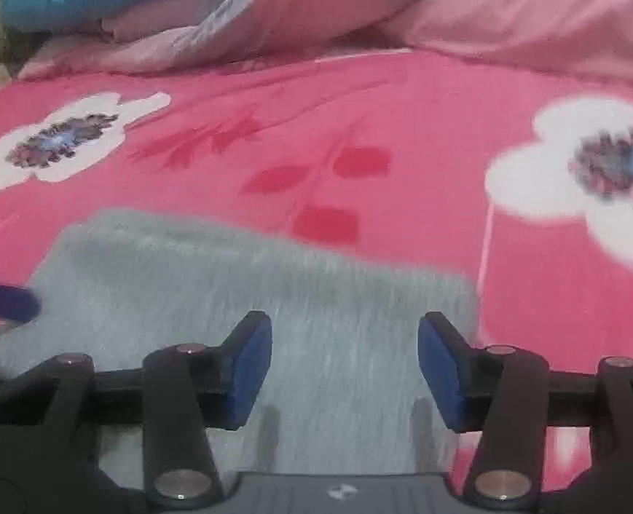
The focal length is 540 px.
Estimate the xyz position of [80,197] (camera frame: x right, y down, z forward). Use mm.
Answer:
(-207, -48, 440)

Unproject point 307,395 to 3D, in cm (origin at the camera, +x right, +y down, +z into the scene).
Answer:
(-0.4, 4.9, 18.7)

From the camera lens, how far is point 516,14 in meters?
0.506

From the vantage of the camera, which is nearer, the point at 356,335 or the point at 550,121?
the point at 356,335

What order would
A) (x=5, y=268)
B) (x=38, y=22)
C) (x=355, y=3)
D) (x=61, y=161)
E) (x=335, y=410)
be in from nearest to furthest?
1. (x=335, y=410)
2. (x=5, y=268)
3. (x=61, y=161)
4. (x=355, y=3)
5. (x=38, y=22)

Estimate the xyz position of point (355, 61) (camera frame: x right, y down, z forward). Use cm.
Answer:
(4.5, -22.7, 60.1)

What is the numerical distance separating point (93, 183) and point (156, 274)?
0.853 feet

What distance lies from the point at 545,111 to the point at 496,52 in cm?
12.9

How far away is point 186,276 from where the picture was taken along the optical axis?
0.241 metres

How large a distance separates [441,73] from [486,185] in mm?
219

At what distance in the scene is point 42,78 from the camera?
77.2 centimetres

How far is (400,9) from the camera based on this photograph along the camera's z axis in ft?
1.993

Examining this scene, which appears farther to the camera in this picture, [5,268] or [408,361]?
[5,268]

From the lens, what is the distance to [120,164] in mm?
485

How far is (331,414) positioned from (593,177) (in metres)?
0.274

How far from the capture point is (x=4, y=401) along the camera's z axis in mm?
71

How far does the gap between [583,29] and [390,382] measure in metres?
0.443

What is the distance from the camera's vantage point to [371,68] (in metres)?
0.569

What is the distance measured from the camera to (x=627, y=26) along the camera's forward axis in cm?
42.4

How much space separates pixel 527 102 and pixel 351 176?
0.620 feet

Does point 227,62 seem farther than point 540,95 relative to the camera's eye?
Yes

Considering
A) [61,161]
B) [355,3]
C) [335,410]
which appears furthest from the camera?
[355,3]

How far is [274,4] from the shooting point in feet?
1.913
